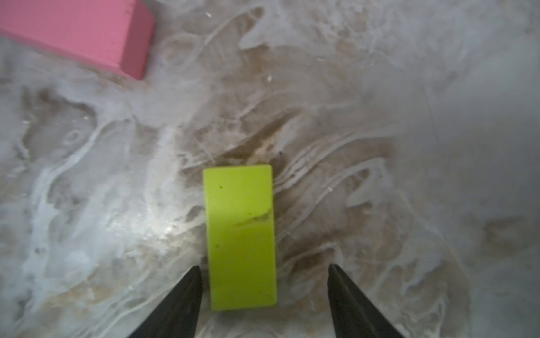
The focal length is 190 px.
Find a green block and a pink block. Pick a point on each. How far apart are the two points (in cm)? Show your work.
Green block: pixel (240, 241), depth ≈ 8.5 cm
Pink block: pixel (98, 32), depth ≈ 7.6 cm
Difference in the image plane ≈ 9.9 cm
Depth difference = 8.5 - 7.6 = 0.9 cm
Straight-line distance = √(difference in the image plane² + depth difference²) = √(9.9² + 0.9²) = 9.9 cm
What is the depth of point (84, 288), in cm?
9.5
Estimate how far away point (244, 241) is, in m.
0.085
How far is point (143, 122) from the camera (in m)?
0.092
